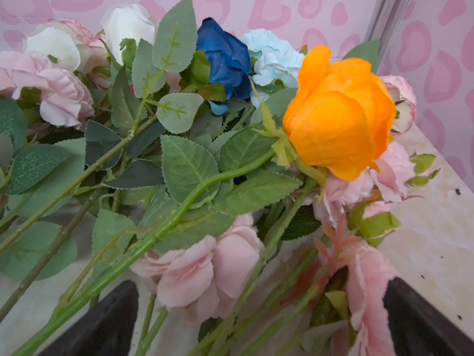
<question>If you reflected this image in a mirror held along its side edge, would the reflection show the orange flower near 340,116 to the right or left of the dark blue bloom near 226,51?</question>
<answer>left</answer>
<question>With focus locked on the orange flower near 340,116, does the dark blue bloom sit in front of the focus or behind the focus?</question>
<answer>behind the focus</answer>
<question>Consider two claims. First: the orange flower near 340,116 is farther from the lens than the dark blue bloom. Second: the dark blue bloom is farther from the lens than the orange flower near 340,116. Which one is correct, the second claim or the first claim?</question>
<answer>the second claim</answer>
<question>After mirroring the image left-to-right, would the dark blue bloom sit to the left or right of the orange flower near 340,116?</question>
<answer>right</answer>
